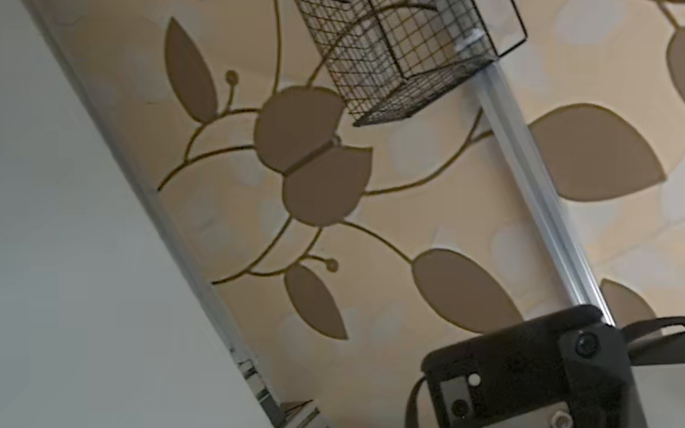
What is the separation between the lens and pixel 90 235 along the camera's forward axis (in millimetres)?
682

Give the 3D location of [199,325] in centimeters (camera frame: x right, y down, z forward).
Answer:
(-15.7, 12.5, 73.4)

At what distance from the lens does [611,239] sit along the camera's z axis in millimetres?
595

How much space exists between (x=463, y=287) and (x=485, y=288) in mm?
27

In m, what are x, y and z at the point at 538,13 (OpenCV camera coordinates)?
(0.197, -0.183, 0.596)

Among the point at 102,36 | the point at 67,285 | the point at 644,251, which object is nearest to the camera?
the point at 644,251

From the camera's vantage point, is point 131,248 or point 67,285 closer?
point 67,285

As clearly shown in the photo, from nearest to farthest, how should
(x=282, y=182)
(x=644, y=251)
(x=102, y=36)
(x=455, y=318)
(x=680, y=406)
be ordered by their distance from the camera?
(x=680, y=406) < (x=644, y=251) < (x=455, y=318) < (x=282, y=182) < (x=102, y=36)

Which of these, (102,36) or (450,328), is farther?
(102,36)

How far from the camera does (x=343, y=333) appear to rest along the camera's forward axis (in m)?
0.779

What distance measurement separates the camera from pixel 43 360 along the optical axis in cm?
58.3

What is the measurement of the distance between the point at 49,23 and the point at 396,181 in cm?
47.1

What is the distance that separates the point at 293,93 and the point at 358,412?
384mm

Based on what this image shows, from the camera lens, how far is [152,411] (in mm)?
633

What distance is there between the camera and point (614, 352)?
0.175 metres

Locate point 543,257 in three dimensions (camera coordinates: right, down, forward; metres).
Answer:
(0.225, 0.044, 0.640)

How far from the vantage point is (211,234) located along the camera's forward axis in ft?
2.749

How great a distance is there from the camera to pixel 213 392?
700mm

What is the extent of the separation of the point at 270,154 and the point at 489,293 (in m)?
0.306

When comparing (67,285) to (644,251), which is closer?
(644,251)

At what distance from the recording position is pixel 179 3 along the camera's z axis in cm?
79.3

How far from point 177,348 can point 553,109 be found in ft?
1.533

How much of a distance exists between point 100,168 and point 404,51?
35.0 centimetres
